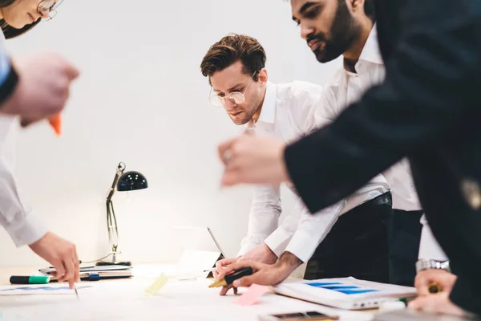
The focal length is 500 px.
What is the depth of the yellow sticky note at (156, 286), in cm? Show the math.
Edge pixels: (147, 294), (167, 276)
Physical span parallel to the image plane ≈ 8.4 cm
Apparent span = √((167 - 147)² + (294 - 276)²) = 27 px
Distance = focal length · physical span / apparent span = 500 · 8.4 / 27 = 155.6 cm
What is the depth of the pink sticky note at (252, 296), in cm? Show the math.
Edge pixels: (234, 302), (270, 288)
Physical span parallel to the image plane ≈ 10.1 cm
Apparent span = √((270 - 234)² + (302 - 288)²) = 39 px
Distance = focal length · physical span / apparent span = 500 · 10.1 / 39 = 129.5 cm
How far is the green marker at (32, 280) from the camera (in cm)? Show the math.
Edge pixels: (9, 279), (50, 279)
Physical span parallel to the image plane ≈ 14.9 cm
Apparent span = 50 - 9 = 41 px
Distance = focal length · physical span / apparent span = 500 · 14.9 / 41 = 181.7 cm
